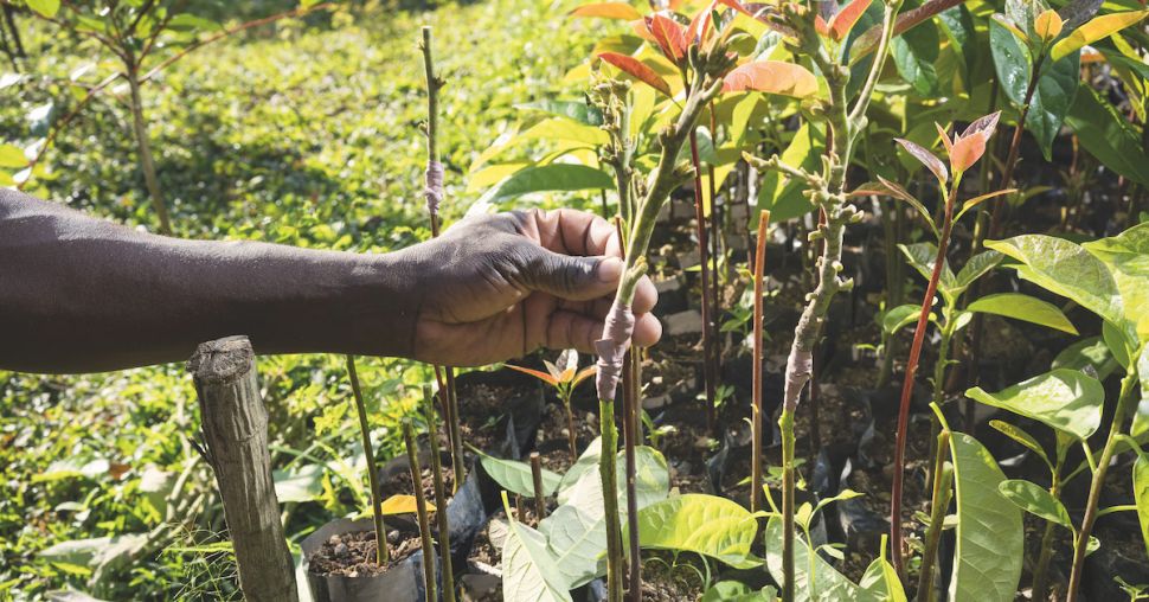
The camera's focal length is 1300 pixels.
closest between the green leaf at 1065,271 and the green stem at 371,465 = The green leaf
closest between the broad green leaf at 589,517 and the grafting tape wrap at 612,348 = The grafting tape wrap
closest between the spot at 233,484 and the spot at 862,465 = The spot at 233,484
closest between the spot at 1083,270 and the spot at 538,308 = The spot at 1083,270
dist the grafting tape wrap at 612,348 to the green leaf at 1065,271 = 0.308 m
